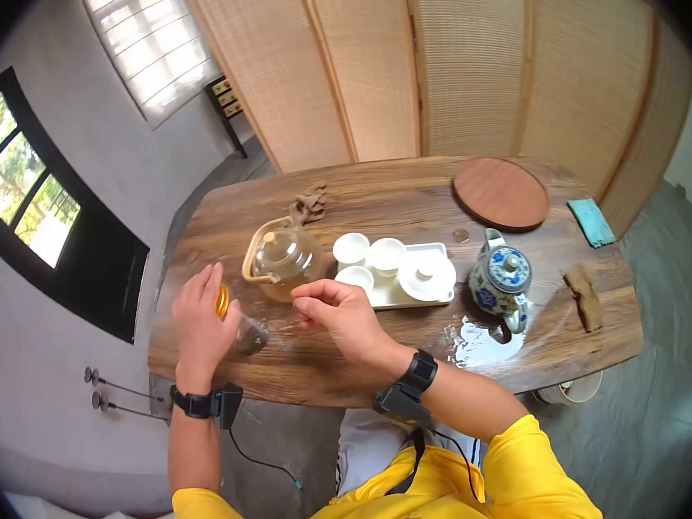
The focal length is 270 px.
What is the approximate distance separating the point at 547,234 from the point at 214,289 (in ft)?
2.141

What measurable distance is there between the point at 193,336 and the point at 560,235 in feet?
2.371

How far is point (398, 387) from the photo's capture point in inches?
11.14

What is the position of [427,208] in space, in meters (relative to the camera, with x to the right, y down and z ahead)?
(0.182, -0.116, 0.573)

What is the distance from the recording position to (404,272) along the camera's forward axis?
1.386ft

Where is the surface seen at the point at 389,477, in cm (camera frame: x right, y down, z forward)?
(8.2, 40.7, 36.9)

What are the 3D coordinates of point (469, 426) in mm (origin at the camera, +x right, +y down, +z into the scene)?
(159, 213, 265)

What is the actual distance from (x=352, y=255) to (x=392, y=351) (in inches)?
8.54

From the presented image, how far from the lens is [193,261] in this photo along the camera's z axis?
619 millimetres

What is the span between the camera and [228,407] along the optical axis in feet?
1.006

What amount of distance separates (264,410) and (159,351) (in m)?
0.714

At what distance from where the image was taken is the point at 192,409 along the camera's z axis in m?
0.269

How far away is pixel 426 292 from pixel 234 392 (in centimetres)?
32.6

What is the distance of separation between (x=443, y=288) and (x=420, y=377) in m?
0.171

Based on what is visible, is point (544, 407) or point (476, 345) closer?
point (476, 345)

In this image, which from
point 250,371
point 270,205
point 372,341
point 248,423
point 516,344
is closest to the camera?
point 372,341

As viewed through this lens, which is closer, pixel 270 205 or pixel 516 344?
pixel 516 344

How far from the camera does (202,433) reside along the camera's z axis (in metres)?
0.267

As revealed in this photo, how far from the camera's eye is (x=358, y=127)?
126.1 centimetres

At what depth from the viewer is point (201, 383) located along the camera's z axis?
28.5cm

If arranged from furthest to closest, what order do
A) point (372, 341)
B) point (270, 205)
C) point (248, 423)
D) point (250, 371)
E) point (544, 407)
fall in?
point (248, 423), point (544, 407), point (270, 205), point (250, 371), point (372, 341)

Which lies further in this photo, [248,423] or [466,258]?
[248,423]

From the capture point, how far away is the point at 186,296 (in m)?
0.337
